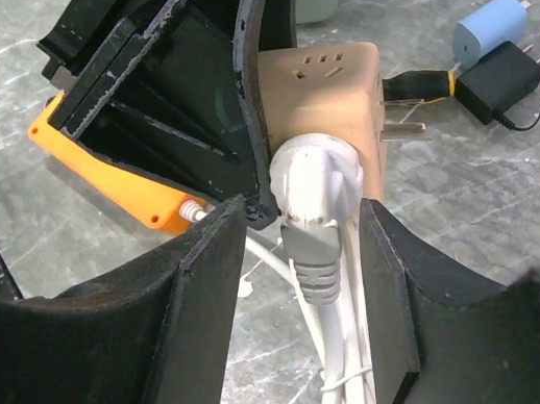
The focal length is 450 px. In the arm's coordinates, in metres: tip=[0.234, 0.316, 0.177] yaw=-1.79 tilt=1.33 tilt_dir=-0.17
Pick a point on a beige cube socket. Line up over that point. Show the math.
Beige cube socket: pixel (320, 81)
Going straight down, the gripper lands at: (303, 208)
Offset right in the image ≈ 0.006 m
Offset up in the image ≈ 0.047 m
Image right, in the arm's axes = (cos(yaw), sin(yaw)) = (cos(-1.79), sin(-1.79)) = (-0.217, -0.976)
Image up, in the arm's axes = (-sin(yaw), cos(yaw)) = (0.976, -0.217)
Move = offset right × image right + offset up × image up = 0.006 × (-0.217, -0.976) + 0.047 × (0.976, -0.217) = (0.045, -0.016) m
Target = tip + move = (0.234, 0.316) + (0.045, -0.016) = (0.279, 0.300) m
Length of the move = √(0.045² + (-0.016)²) = 0.048 m
Lined up before moving (within 0.02 m)? 0.048 ≥ 0.02, so no
